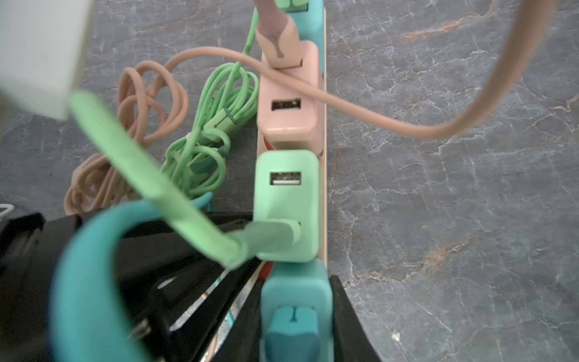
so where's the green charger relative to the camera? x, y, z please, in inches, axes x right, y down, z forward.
(-0.1, 0.0, 3.2)
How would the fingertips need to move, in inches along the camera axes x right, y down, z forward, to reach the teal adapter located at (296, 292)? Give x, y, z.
(0.0, -0.5, -0.9)
